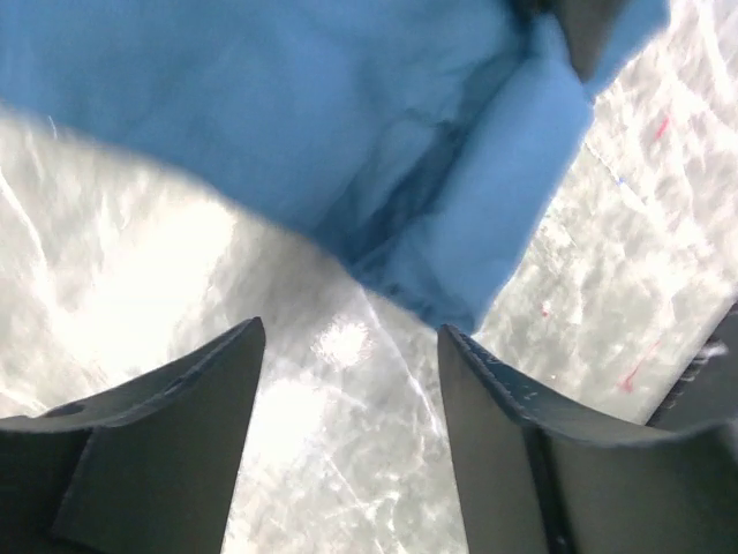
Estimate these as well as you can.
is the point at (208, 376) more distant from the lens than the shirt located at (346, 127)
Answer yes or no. No
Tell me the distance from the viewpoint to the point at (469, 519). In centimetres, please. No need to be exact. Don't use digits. Eleven centimetres
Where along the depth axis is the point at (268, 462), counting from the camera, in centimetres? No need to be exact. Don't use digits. Twenty-five centimetres
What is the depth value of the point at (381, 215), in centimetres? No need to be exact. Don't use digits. Twenty-five centimetres
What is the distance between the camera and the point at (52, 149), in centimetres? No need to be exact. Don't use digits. Twenty-two centimetres
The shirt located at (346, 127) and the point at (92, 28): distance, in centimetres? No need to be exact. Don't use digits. Thirteen centimetres
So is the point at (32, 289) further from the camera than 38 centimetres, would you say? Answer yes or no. No
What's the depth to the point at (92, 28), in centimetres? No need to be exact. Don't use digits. Twenty-one centimetres
